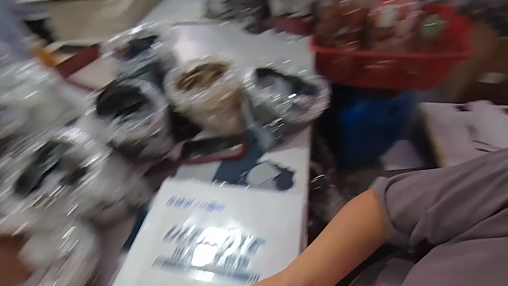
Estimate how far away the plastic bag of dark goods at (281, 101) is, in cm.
63.0
